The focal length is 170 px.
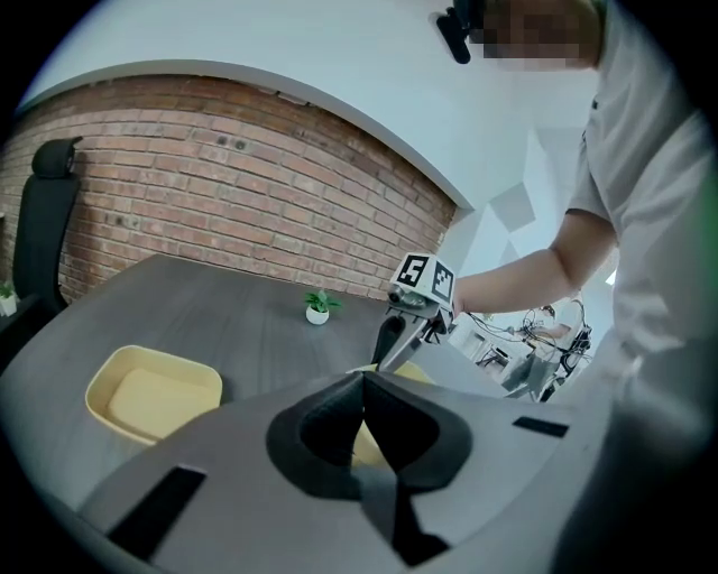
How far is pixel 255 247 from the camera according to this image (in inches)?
22.32

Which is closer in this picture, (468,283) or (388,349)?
(388,349)

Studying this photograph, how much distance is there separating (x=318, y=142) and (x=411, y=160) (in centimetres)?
38.3

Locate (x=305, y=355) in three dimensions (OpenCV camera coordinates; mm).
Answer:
(-110, 143, 333)

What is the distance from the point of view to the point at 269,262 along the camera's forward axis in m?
0.61

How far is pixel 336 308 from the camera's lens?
1.973 ft

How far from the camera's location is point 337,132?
0.51 m

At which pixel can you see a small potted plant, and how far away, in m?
(318, 308), 0.432 m

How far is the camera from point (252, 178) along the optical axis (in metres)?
0.47

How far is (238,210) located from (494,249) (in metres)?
1.30

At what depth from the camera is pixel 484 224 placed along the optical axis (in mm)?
750

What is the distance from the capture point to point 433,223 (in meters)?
0.86

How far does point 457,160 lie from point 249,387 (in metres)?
1.04

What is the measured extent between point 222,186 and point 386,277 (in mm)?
804

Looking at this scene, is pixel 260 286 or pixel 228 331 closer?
pixel 228 331

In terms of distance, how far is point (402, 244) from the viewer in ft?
2.71

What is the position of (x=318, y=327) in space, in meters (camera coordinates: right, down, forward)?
(-0.110, 0.109, 0.447)

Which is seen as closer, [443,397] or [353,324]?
[443,397]

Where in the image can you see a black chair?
(39,224)
